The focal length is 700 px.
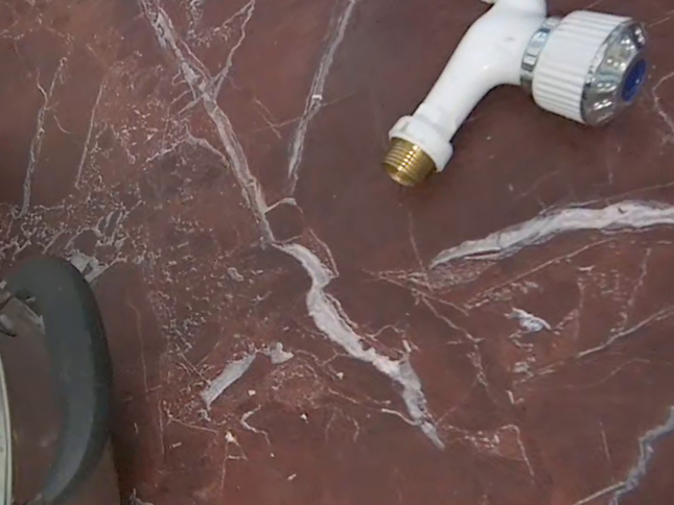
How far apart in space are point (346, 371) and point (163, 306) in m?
0.104

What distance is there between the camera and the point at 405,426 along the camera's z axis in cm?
30.9

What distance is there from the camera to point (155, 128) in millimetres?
403

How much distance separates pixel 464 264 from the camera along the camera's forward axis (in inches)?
12.83

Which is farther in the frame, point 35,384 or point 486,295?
point 486,295

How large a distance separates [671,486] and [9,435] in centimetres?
23.2

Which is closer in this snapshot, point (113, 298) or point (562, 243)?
point (562, 243)

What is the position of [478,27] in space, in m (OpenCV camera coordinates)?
(0.057, -0.092, 0.338)

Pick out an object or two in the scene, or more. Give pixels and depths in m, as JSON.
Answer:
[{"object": "white tap", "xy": [504, 65], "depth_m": 0.327}]

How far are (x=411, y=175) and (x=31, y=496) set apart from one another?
0.202 metres

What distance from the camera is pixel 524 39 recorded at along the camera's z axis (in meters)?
0.323

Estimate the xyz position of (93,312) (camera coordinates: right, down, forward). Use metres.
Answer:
(-0.083, 0.019, 0.227)

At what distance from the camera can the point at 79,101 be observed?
0.428m

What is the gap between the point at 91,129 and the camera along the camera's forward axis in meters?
0.418

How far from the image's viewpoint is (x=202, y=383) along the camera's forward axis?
0.341 meters

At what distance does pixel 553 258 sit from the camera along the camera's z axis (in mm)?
317

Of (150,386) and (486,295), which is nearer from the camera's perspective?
(486,295)

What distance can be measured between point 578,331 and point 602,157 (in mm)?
70
